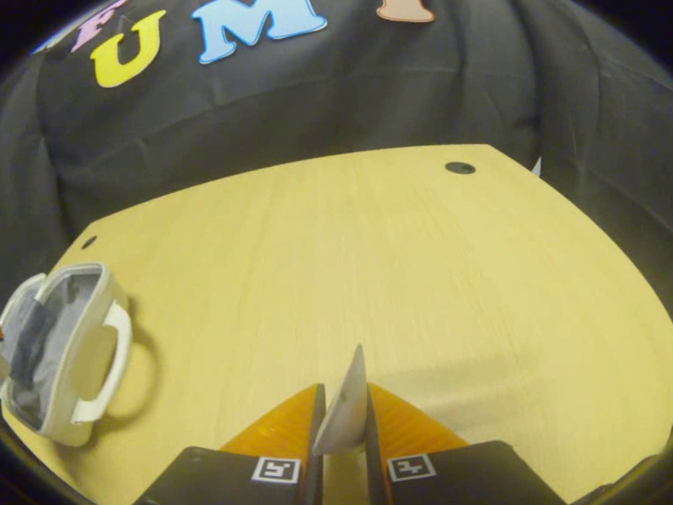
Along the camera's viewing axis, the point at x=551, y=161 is 51.7 cm out.
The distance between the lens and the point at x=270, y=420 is 9.8 cm.
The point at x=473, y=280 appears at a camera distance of 24.1 cm.
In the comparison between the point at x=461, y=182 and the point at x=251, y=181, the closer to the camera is the point at x=461, y=182.
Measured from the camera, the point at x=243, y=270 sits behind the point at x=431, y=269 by 4.5 cm.
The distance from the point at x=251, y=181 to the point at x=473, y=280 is 44.8 cm.
